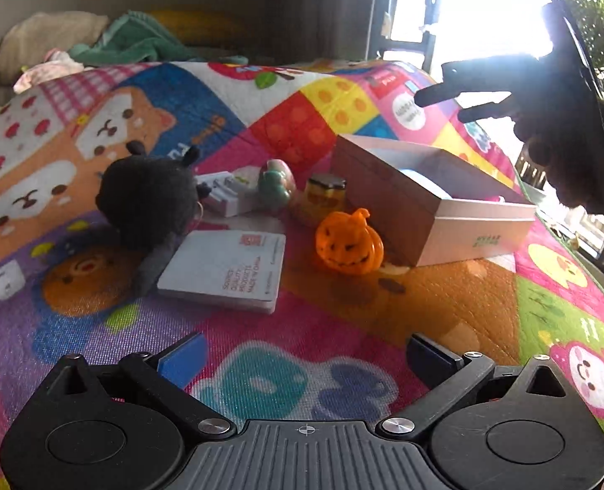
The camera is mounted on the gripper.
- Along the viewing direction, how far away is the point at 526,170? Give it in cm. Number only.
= 146.1
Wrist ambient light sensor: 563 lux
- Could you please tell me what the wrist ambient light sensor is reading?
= The wrist ambient light sensor is reading 563 lux.
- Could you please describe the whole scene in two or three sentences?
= Several small items rest on a colourful, cartoon-patterned mat, including a black plush-like object, a flat white box, a small orange pumpkin, a little jar and an open pale box. A black gripper is visible along the bottom edge, and another dark mechanical device reaches in from the upper right. Crumpled fabric lies in the background on the left, and bright light comes in from the right.
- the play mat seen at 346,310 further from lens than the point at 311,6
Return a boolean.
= False
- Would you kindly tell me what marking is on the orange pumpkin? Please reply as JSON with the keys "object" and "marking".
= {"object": "orange pumpkin", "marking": "carved-looking face"}
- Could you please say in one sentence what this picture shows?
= The picture shows a robot gripper's view of assorted small objects laid out on a brightly coloured mat with cartoon designs.
